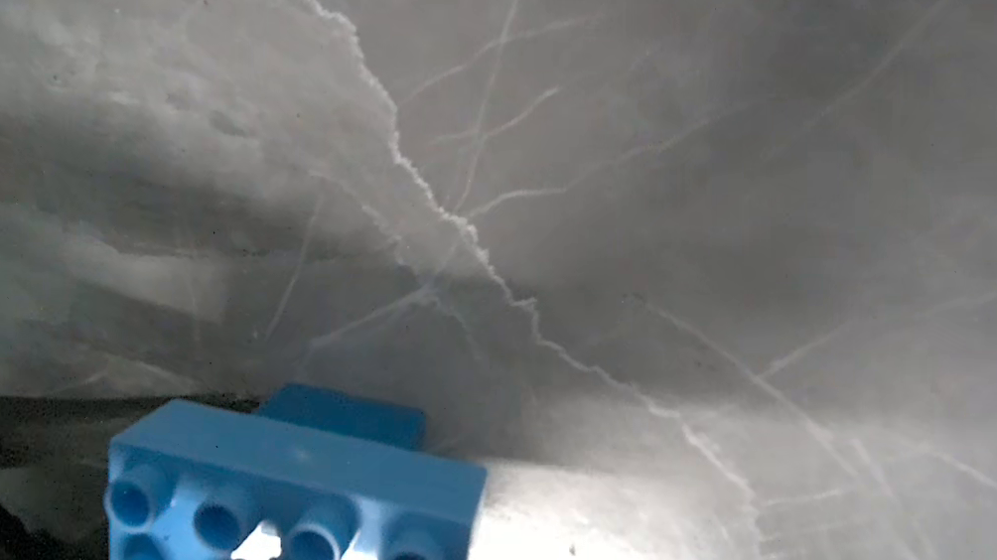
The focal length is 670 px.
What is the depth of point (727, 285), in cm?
12.5
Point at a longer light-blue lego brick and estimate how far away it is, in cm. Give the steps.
Location: (212, 472)
Edges: (105, 501), (482, 493)
Apparent size = sqrt((482 - 105)^2 + (501 - 493)^2) = 377 px
Real size: about 6.6 cm
Depth = focal length * real size / apparent size = 670 * 6.6 / 377 = 11.7 cm
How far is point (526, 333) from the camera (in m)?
0.134
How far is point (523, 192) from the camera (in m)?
0.129
